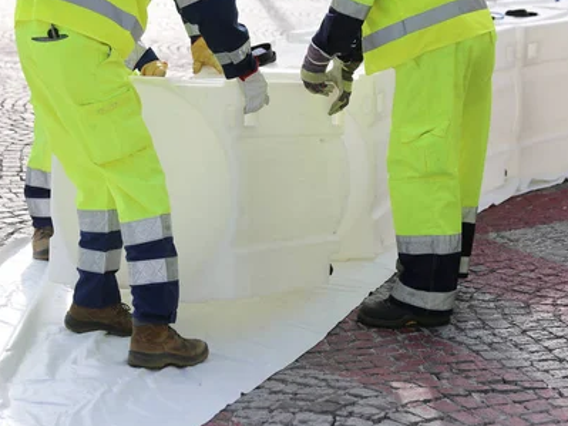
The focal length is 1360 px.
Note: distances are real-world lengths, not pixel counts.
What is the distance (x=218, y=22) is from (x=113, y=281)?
3.41ft

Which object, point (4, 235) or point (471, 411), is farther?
point (4, 235)

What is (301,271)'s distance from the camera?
492 cm

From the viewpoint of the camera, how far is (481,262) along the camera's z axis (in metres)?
5.62

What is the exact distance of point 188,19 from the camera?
14.2ft

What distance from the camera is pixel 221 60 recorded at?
4.42 metres

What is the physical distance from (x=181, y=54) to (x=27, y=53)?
6808 millimetres

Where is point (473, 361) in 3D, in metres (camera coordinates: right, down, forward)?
(0.63, 0.49, 4.52)

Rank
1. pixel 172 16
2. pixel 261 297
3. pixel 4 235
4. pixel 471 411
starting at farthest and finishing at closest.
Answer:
pixel 172 16, pixel 4 235, pixel 261 297, pixel 471 411

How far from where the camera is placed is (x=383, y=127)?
5.56m

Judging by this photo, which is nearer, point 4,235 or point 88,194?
point 88,194

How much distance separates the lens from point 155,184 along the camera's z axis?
4.35 m

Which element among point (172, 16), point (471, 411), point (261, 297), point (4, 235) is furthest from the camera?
point (172, 16)

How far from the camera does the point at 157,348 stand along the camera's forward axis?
443cm

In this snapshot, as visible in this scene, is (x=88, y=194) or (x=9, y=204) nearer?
(x=88, y=194)

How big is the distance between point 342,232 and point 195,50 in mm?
965

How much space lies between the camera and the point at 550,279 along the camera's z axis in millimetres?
5360

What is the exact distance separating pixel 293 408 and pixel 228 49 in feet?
3.81

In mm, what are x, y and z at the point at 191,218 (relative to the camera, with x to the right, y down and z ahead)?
(-323, 20, 4739)

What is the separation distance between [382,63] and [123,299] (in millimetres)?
1319

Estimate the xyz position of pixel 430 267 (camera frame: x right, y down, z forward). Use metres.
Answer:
(0.52, 0.19, 4.83)

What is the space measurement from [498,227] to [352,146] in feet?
3.39

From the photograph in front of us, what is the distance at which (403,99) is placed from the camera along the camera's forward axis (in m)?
4.75
